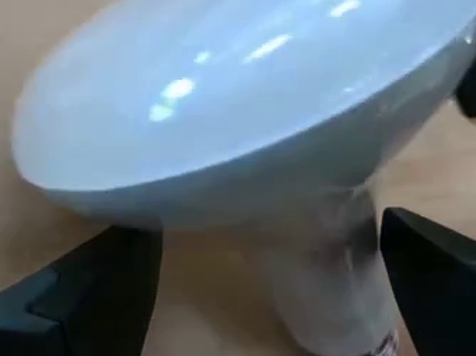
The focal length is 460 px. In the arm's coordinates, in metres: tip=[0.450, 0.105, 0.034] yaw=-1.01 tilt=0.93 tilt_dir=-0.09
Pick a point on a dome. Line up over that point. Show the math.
Dome: pixel (371, 217)
Going straight down, the gripper lands at: (274, 226)
Offset right in the image: about 0.018 m
Offset up in the image: about 0.002 m
Image right, in the arm's axes = (cos(yaw), sin(yaw)) = (cos(-1.01), sin(-1.01)) = (0.532, -0.847)
Image up, in the arm's axes = (-sin(yaw), cos(yaw)) = (0.847, 0.532)
Move = offset right * image right + offset up * image up = 0.018 * (0.532, -0.847) + 0.002 * (0.847, 0.532) = (0.011, -0.014) m
New position = tip + move = (0.450, 0.105) + (0.011, -0.014) = (0.461, 0.091) m
Distance to move = sqrt(0.011^2 + (-0.014)^2) = 0.018 m
Lined up before moving (within 0.02 m)? 0.018 < 0.02, so yes
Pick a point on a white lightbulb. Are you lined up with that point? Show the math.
White lightbulb: pixel (257, 56)
Going straight down, the gripper lands at: (274, 226)
Offset right in the image: about -0.038 m
Offset up in the image: about 0.015 m
Image right, in the arm's axes = (cos(yaw), sin(yaw)) = (cos(-1.01), sin(-1.01)) = (0.532, -0.847)
Image up, in the arm's axes = (-sin(yaw), cos(yaw)) = (0.847, 0.532)
Move = offset right * image right + offset up * image up = -0.038 * (0.532, -0.847) + 0.015 * (0.847, 0.532) = (-0.008, 0.040) m
New position = tip + move = (0.450, 0.105) + (-0.008, 0.040) = (0.442, 0.145) m
Distance to move = sqrt((-0.008)^2 + 0.040^2) = 0.041 m
Lined up (within 0.02 m)? 0.041 >= 0.02, so no
